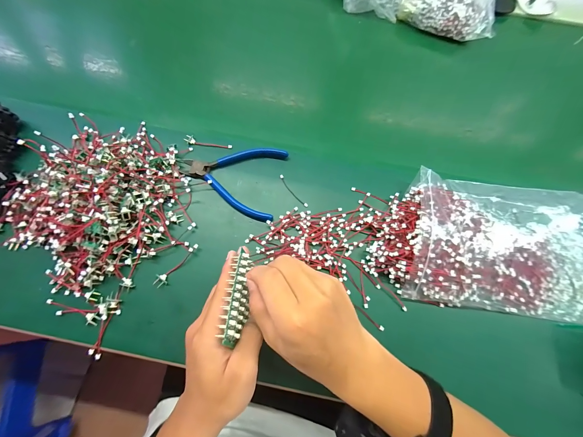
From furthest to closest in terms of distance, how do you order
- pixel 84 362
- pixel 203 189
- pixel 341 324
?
pixel 84 362, pixel 203 189, pixel 341 324

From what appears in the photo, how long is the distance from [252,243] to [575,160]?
1304mm

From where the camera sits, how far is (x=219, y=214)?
1.155 ft

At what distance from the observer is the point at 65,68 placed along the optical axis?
1028 mm

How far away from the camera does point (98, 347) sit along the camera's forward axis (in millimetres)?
296

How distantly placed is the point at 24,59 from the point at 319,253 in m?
1.32

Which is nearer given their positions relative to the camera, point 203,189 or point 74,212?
point 74,212

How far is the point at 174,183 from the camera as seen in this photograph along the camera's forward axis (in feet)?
1.15

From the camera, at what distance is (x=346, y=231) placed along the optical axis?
1.131 feet

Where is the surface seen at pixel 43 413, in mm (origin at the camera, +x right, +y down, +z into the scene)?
(-786, 618, 831)

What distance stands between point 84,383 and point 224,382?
106.4 cm

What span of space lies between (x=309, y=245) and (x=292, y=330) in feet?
0.52

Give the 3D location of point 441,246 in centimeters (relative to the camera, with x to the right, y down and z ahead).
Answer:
(17.5, 3.2, 30.7)

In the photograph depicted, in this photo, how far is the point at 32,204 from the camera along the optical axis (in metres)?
0.31

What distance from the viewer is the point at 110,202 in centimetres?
31.7

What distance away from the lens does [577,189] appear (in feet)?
3.32

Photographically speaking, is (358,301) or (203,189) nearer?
(358,301)

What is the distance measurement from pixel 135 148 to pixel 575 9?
887 mm

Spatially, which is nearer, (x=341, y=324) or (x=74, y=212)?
(x=341, y=324)

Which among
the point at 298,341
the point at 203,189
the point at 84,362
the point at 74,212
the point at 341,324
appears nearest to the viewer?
the point at 298,341

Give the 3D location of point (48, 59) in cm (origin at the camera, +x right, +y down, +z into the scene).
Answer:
(-89.7, -58.7, 96.9)

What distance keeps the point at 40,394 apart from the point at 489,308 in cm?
123.8

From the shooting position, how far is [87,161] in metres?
0.32
